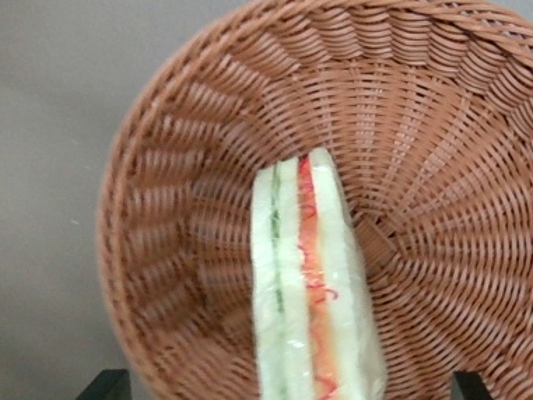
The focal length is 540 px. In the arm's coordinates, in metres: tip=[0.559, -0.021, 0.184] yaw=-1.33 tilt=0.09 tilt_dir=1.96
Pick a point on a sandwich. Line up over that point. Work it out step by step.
Sandwich: pixel (304, 297)
Where the gripper would land: (326, 278)
Gap right in the picture ~ -0.010 m
Gap up in the picture ~ -0.008 m
Picture right, in the arm's axes = (cos(yaw), sin(yaw)) = (cos(-1.33), sin(-1.33)) = (0.238, -0.971)
Picture up, in the arm's axes = (-sin(yaw), cos(yaw)) = (0.971, 0.238)
Move = gap right * picture right + gap up * picture up = -0.010 * (0.238, -0.971) + (-0.008) * (0.971, 0.238) = (-0.010, 0.008) m
New position = tip + move = (0.559, -0.021) + (-0.010, 0.008) = (0.549, -0.013) m
Distance to move = sqrt((-0.010)**2 + 0.008**2) = 0.013 m
Lined up already (within 0.02 m)? 0.013 < 0.02, so yes
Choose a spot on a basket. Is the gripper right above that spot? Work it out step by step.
Basket: pixel (500, 143)
Where the gripper would land: (326, 278)
Gap right in the picture ~ 0.094 m
Gap up in the picture ~ 0.059 m
Picture right, in the arm's axes = (cos(yaw), sin(yaw)) = (cos(-1.33), sin(-1.33)) = (0.238, -0.971)
Picture up, in the arm's axes = (-sin(yaw), cos(yaw)) = (0.971, 0.238)
Move = gap right * picture right + gap up * picture up = 0.094 * (0.238, -0.971) + 0.059 * (0.971, 0.238) = (0.080, -0.077) m
New position = tip + move = (0.559, -0.021) + (0.080, -0.077) = (0.639, -0.098) m
Distance to move = sqrt(0.080**2 + (-0.077)**2) = 0.111 m
Lined up (within 0.02 m)? 0.111 >= 0.02, so no
